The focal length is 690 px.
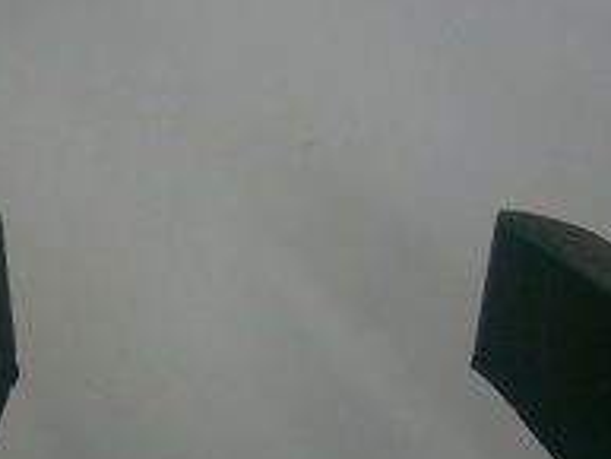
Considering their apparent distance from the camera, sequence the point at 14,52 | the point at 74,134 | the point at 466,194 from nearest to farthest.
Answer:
1. the point at 466,194
2. the point at 74,134
3. the point at 14,52

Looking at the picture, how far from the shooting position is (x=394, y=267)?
19.5cm

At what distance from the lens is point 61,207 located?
0.718ft

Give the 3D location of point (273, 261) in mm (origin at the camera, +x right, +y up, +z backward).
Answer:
(-10, -9, -200)

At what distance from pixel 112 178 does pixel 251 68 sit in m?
0.059

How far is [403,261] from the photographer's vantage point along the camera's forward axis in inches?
7.69

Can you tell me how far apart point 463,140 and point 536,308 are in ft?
0.393

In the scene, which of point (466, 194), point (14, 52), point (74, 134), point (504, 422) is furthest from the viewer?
point (14, 52)

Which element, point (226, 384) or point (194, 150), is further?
point (194, 150)

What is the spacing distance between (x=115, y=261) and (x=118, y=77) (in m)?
0.072

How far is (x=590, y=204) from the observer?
19.6cm

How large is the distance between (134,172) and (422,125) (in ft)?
0.297

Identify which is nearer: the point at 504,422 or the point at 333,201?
the point at 504,422

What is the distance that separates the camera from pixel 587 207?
0.196 meters

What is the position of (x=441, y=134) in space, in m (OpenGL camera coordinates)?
(0.039, 0.027, -0.212)

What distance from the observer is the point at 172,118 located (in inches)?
8.99

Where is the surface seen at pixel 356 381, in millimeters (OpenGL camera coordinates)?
(13, -40, -182)

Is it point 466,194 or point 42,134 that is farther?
point 42,134

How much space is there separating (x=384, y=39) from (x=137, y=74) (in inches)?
3.30

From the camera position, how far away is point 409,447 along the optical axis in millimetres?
173

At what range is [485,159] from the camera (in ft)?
0.677

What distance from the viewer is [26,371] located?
0.195 meters

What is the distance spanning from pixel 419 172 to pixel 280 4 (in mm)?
82
